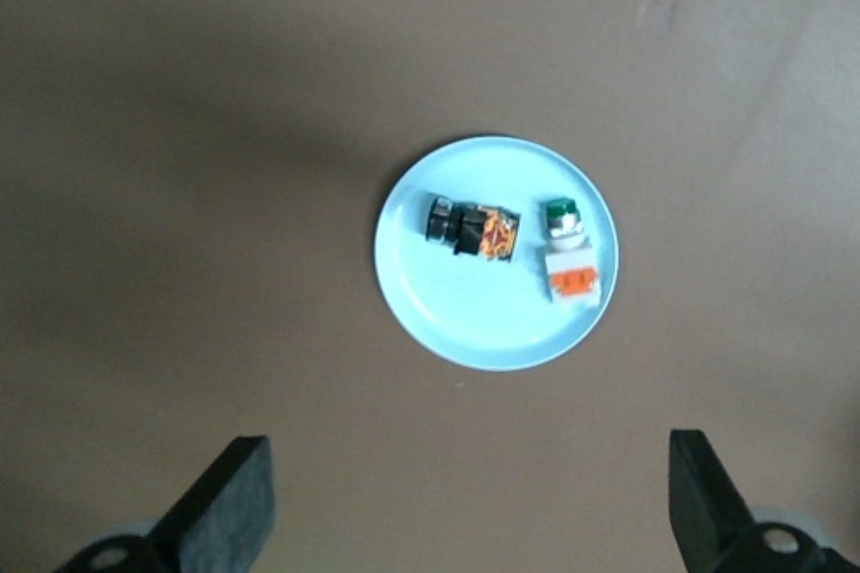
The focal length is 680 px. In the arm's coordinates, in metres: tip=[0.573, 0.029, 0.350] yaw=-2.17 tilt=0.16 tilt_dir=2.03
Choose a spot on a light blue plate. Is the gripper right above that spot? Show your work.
Light blue plate: at (478, 323)
Going straight down, the gripper lands at: (539, 171)
Error right in the image ≈ -0.049 m
Error up in the image ≈ -0.123 m
Image right, in the arm's axes = (cos(yaw), sin(yaw)) = (cos(-2.17), sin(-2.17)) = (-0.564, -0.826)
Image up, in the arm's axes = (-sin(yaw), cos(yaw)) = (0.826, -0.564)
Move = error right × image right + error up × image up = -0.049 × (-0.564, -0.826) + (-0.123) × (0.826, -0.564) = (-0.074, 0.110) m
Goal = tip + move = (0.573, 0.029) + (-0.074, 0.110) = (0.499, 0.139) m
Distance to move = √((-0.074)² + 0.110²) = 0.133 m
Lined up (within 0.02 m)? 0.133 ≥ 0.02, so no
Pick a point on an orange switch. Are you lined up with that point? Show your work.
Orange switch: at (471, 228)
Going straight down, the gripper lands at: (539, 171)
Error right in the image ≈ -0.049 m
Error up in the image ≈ -0.037 m
Image right, in the arm's axes = (cos(yaw), sin(yaw)) = (cos(-2.17), sin(-2.17)) = (-0.564, -0.826)
Image up, in the arm's axes = (-sin(yaw), cos(yaw)) = (0.826, -0.564)
Move = error right × image right + error up × image up = -0.049 × (-0.564, -0.826) + (-0.037) × (0.826, -0.564) = (-0.003, 0.061) m
Goal = tip + move = (0.573, 0.029) + (-0.003, 0.061) = (0.570, 0.090) m
Distance to move = √((-0.003)² + 0.061²) = 0.061 m
Lined up (within 0.02 m)? 0.061 ≥ 0.02, so no
